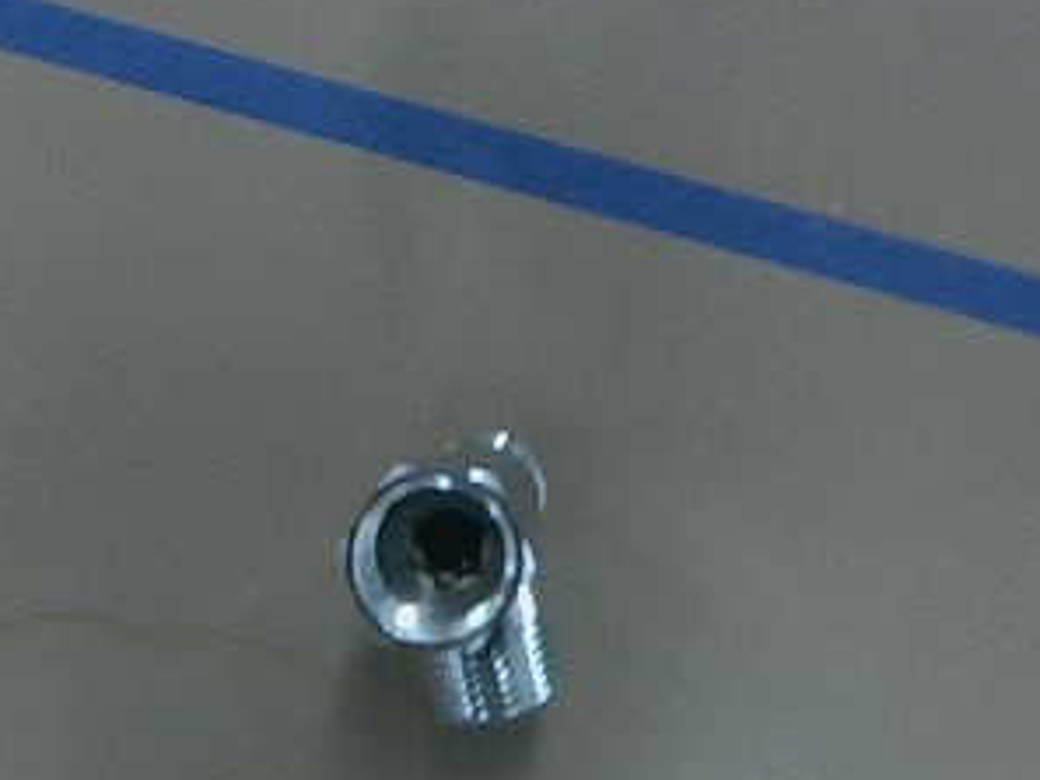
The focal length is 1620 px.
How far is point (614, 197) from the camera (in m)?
0.28
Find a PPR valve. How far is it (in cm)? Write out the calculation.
Position in the image: (439, 554)
Edge pixels: (353, 586), (538, 576)
Apparent size = sqrt((538 - 353)^2 + (586 - 576)^2) = 185 px
True size: about 2.5 cm
Distance = focal length * true size / apparent size = 1620 * 2.5 / 185 = 21.9 cm
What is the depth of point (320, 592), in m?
0.28
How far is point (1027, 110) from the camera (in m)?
0.28
